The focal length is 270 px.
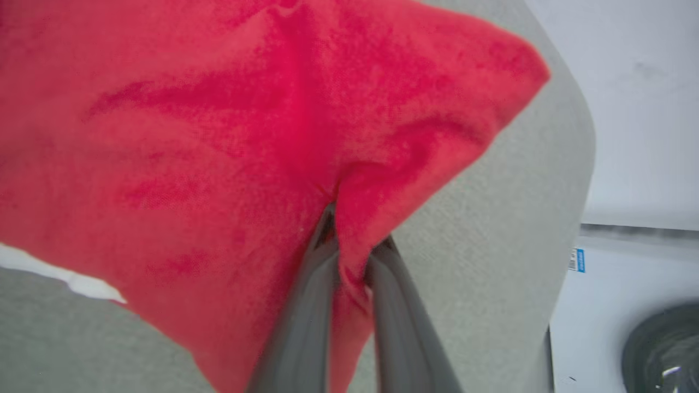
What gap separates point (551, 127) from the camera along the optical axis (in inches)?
10.18

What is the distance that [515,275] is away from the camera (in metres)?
0.227

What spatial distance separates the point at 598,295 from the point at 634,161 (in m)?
0.373

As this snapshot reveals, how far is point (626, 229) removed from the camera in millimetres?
728

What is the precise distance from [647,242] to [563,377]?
51.4cm

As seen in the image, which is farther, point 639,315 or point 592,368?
point 592,368

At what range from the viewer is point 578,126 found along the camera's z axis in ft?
0.951

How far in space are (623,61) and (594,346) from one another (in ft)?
2.487

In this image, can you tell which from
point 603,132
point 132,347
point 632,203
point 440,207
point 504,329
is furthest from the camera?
point 632,203

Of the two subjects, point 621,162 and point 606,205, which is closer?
point 621,162

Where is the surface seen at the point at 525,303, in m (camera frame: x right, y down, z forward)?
(0.159, 0.099, 0.235)

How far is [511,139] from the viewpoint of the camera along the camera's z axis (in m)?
0.223

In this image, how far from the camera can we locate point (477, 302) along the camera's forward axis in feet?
0.686

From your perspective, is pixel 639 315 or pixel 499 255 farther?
pixel 639 315

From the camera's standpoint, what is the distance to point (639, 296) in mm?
628

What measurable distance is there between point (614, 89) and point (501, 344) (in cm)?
54.3

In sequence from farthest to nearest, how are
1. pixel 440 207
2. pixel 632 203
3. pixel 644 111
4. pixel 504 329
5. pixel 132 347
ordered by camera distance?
pixel 632 203
pixel 644 111
pixel 504 329
pixel 440 207
pixel 132 347

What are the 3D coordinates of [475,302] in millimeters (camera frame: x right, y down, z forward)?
(100, 86, 208)

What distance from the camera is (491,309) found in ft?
0.709

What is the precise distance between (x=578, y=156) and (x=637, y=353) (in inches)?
29.15

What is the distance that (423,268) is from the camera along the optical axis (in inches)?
7.34

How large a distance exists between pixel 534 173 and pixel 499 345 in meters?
0.154

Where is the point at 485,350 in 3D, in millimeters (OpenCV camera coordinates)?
(113, 130, 216)
